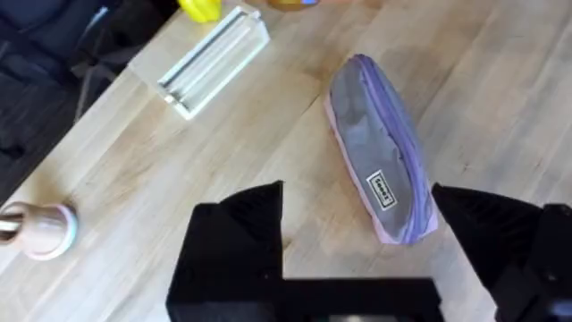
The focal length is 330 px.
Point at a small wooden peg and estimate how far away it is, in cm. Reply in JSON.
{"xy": [40, 227], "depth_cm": 42.4}
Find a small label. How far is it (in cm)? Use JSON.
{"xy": [382, 190], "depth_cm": 35.8}
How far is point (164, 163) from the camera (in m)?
0.465
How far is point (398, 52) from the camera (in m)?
0.446
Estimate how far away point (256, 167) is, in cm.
43.4
